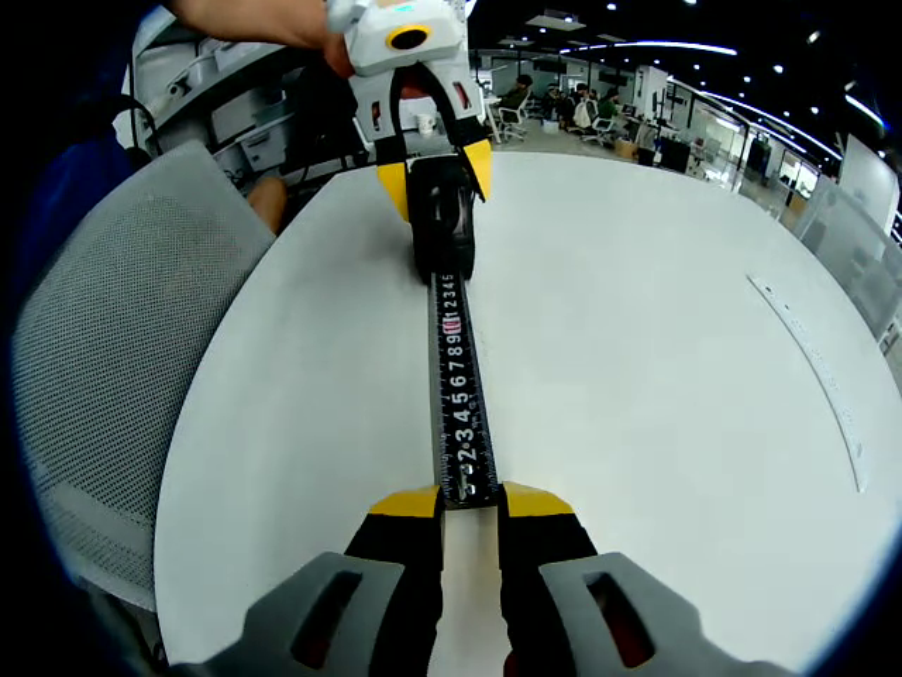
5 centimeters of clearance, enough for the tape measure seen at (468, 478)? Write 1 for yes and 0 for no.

1

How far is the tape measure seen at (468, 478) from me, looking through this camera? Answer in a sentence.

The distance between the lens and the tape measure seen at (468, 478) is 4.5 inches.

